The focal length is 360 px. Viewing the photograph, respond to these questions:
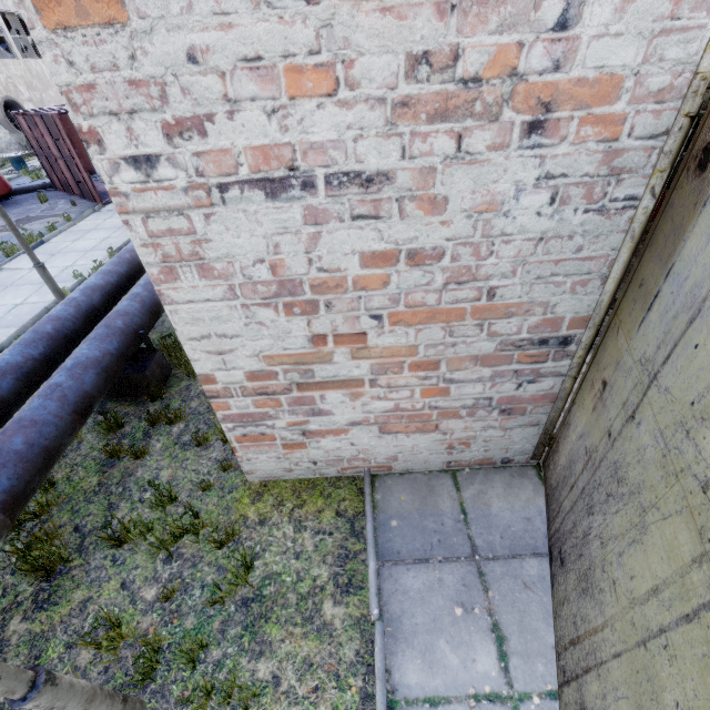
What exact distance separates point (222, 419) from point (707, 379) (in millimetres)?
3615

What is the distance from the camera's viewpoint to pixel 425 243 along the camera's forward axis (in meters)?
2.48

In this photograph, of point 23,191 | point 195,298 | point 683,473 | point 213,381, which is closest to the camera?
point 683,473

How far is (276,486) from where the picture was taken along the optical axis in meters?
4.29

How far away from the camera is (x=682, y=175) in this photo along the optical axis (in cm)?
212

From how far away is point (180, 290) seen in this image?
2.66 m

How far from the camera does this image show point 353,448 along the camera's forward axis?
13.1ft

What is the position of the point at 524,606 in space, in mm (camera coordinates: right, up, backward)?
(1528, -2270, -3207)

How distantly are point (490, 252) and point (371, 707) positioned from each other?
3596 millimetres

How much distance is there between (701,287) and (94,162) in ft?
11.1

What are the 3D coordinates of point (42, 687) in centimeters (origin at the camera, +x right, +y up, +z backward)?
(-177, -188, -201)

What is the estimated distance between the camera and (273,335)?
2.96 m

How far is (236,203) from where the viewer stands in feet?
7.47

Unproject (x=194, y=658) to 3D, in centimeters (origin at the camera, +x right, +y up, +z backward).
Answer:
(-138, -261, -306)

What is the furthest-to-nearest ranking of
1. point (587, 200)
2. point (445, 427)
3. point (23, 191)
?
point (23, 191), point (445, 427), point (587, 200)

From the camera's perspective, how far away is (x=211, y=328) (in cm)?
290

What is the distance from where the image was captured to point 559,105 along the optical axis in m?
1.99

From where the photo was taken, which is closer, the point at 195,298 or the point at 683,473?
the point at 683,473

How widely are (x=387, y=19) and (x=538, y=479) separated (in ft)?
14.3

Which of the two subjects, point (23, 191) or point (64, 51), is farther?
point (23, 191)

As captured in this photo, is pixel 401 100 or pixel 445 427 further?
pixel 445 427

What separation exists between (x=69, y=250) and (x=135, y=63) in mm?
11914

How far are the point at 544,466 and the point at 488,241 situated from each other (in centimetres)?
288
